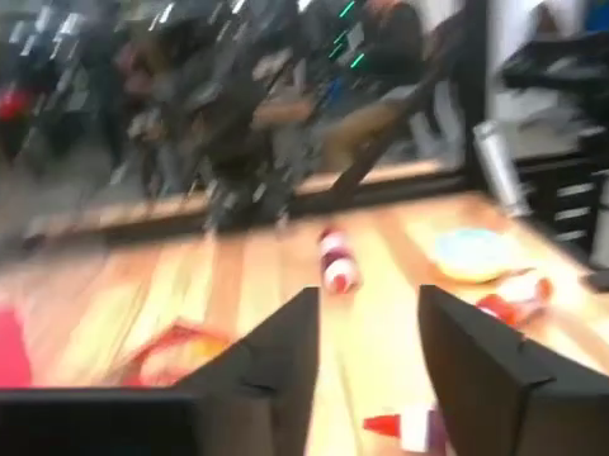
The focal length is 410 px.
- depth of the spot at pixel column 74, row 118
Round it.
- Around 401 centimeters
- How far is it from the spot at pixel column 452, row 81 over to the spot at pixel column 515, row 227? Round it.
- Around 23 centimeters
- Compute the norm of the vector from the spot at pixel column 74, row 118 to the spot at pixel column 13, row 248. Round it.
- Around 389 centimeters
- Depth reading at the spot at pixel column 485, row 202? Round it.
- Around 61 centimeters
